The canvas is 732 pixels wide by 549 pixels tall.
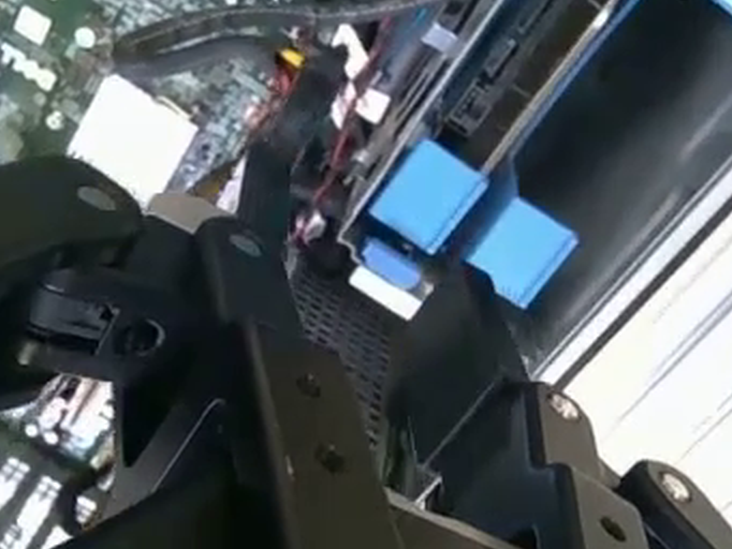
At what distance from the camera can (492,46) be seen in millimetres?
221

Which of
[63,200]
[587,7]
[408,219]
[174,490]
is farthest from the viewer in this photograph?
[408,219]

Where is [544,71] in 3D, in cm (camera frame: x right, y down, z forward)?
(4.5, -5.2, 21.8)

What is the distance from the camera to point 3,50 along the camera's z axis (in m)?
0.366

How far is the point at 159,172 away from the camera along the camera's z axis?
376mm

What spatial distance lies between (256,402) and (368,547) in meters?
0.020

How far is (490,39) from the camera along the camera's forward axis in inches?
8.69

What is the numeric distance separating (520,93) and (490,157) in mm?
19

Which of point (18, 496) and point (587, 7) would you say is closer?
point (587, 7)

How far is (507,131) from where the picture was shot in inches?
8.91

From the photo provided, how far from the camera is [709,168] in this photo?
22.8 centimetres

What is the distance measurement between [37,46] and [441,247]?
0.221 meters

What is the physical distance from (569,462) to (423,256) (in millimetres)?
136

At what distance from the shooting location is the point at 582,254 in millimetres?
262

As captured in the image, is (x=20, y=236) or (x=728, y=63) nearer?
(x=20, y=236)

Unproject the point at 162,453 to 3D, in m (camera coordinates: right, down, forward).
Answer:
(-0.025, 0.022, 0.103)

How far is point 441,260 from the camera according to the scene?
9.79 inches

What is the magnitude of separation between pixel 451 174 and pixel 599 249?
5.7cm

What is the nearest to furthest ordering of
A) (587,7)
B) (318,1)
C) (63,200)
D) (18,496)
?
(63,200)
(587,7)
(318,1)
(18,496)

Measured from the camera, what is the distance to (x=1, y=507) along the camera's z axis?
43.3 cm

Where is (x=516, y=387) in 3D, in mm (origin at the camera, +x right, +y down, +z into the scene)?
(21, 16, 123)

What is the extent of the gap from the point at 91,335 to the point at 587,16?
15.5 cm

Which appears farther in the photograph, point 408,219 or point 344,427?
point 408,219
